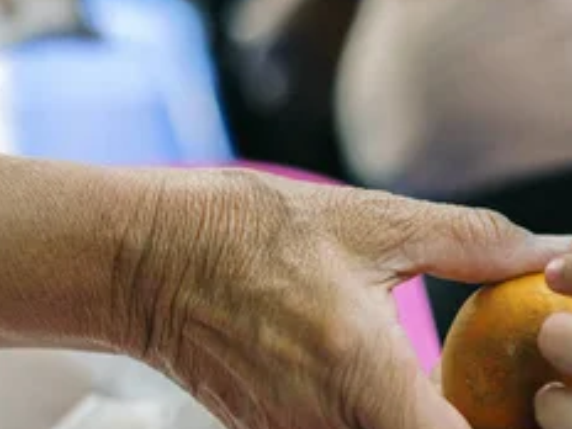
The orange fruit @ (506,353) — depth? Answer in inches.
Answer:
21.8 in
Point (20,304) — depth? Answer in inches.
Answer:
22.2 in
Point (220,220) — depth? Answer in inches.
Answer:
22.0 in
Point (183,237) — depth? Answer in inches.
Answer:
22.0 in
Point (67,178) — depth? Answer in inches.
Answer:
22.1 in
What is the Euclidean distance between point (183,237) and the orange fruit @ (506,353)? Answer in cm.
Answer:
8.8 cm
